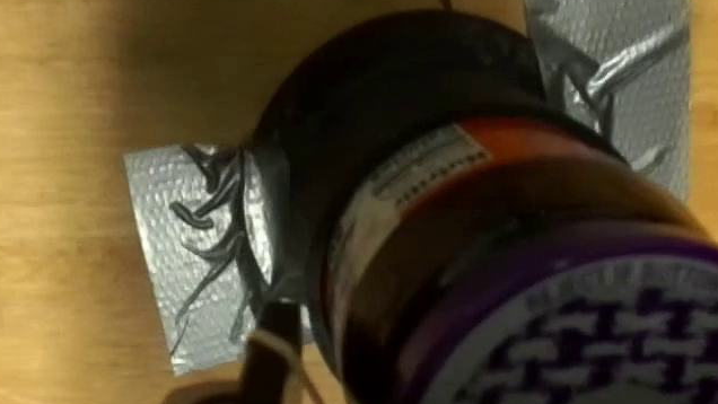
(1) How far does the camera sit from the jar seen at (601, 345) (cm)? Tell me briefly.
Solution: From the viewpoint of this photo, the jar seen at (601, 345) is 11.6 cm away.
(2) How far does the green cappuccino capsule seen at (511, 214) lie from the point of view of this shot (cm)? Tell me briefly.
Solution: I don't see the green cappuccino capsule anywhere in the frame.
